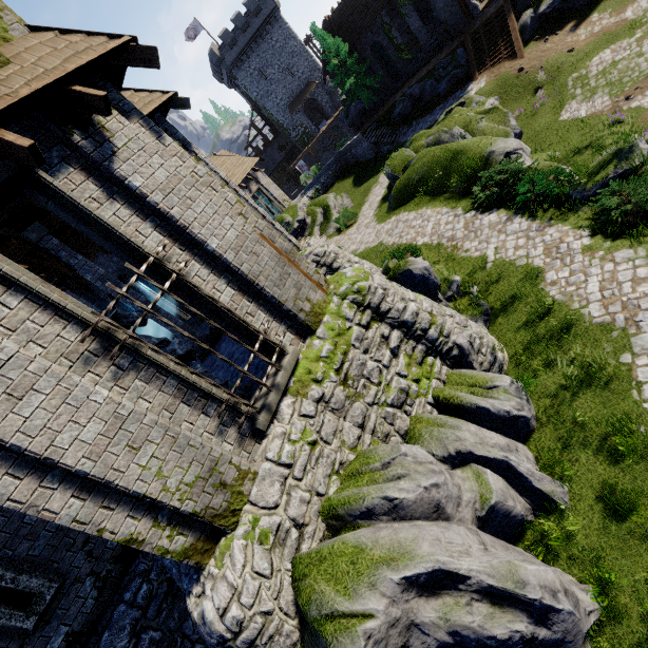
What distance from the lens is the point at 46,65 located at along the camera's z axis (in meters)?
4.92

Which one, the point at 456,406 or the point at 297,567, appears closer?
the point at 297,567

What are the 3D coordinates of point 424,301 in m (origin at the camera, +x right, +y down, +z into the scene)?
(2.57, -0.58, 8.60)

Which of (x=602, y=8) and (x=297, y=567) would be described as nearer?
(x=297, y=567)

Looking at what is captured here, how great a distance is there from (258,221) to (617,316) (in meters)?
8.70

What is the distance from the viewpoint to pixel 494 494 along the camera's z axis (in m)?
6.20

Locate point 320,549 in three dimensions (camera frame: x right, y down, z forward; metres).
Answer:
(-0.05, 3.36, 5.03)

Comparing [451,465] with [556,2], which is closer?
[451,465]

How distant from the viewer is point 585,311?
8.66 m

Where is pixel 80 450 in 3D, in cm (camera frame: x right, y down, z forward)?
(-306, 159, 425)

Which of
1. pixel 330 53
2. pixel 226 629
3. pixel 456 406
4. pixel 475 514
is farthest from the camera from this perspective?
pixel 330 53

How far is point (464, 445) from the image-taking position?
684cm

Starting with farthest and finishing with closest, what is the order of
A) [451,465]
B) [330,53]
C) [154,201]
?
[330,53] → [451,465] → [154,201]

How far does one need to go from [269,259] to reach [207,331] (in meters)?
10.8

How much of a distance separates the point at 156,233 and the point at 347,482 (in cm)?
547

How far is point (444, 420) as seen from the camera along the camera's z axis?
23.6 feet

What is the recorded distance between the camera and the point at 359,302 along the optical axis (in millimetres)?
7720

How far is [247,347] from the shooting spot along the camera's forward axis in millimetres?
5941

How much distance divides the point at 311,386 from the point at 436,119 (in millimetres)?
27933

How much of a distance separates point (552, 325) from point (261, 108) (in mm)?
56336

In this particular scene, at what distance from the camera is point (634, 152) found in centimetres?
1030

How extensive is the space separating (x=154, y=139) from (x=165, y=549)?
21.9 ft

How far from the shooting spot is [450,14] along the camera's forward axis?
2791 centimetres
